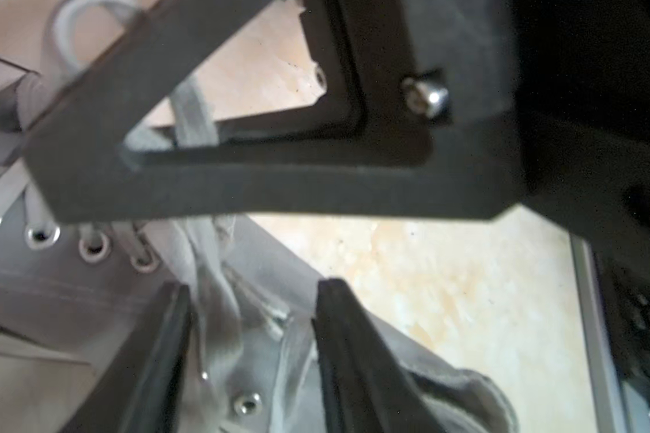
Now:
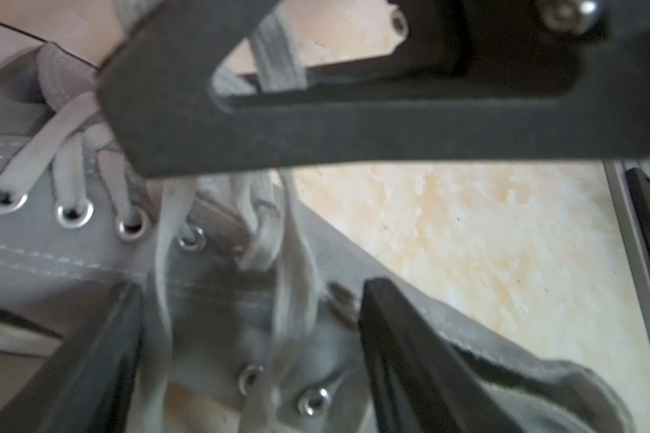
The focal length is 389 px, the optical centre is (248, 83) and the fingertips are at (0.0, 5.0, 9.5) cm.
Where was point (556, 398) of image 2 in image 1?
[461, 401]
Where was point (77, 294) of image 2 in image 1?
[42, 306]
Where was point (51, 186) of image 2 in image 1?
[23, 211]
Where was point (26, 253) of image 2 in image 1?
out of view
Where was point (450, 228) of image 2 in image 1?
[403, 243]
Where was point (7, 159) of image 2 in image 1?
out of view
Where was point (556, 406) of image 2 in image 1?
[457, 409]
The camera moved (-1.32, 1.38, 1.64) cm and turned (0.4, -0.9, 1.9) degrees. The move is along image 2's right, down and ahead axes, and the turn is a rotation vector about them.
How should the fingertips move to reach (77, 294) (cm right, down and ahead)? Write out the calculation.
Same point in image 1: (42, 306)
Lens distortion: small
With the camera's turn undone = (42, 306) rotated by (-0.4, 0.9, -1.9) degrees = (56, 314)
Parallax in x = 56 − 77 = -21 px
Pixels from centre = 56 − 248 = -192 px
Depth = (focal length × move right − pixels from centre × move ahead) / parallax = (389 × (-1.32) − (-192) × 1.64) / (-21) = (-513.48 − (-314.88)) / (-21) = -198.6 / (-21) = 9.5 cm
Right of the camera ≈ -4.2 cm
Down from the camera ≈ 4.8 cm
From the fingertips = (right, down, depth) − fingertips = (-4.2, 4.8, 9.5) − (0.0, 5.0, 9.5) = (-4.2, -0.2, 0.0) cm
Between the fingers? maybe
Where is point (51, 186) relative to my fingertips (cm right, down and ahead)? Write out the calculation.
Same point in image 1: (23, 211)
Lens distortion: small
With the camera's turn undone = (23, 211) rotated by (-0.4, 0.9, -1.9) degrees = (35, 220)
Parallax in y = 220 − 186 = 34 px
Pixels from centre = 220 − 83 = 137 px
Depth = (focal length × move down − pixels from centre × move ahead) / parallax = (389 × 1.38 − 137 × 1.64) / 34 = (536.82 − 224.68) / 34 = 312.14 / 34 = 9.2 cm
Right of the camera = (x − centre x) × depth / focal length = (51 − 248) × 9.2 / 389 = -4.7 cm
Down from the camera = (y − centre y) × depth / focal length = (186 − 83) × 9.2 / 389 = 2.4 cm
From the fingertips = (right, down, depth) − fingertips = (-4.7, 2.4, 9.2) − (0.0, 5.0, 9.5) = (-4.7, -2.6, -0.3) cm
Between the fingers? no
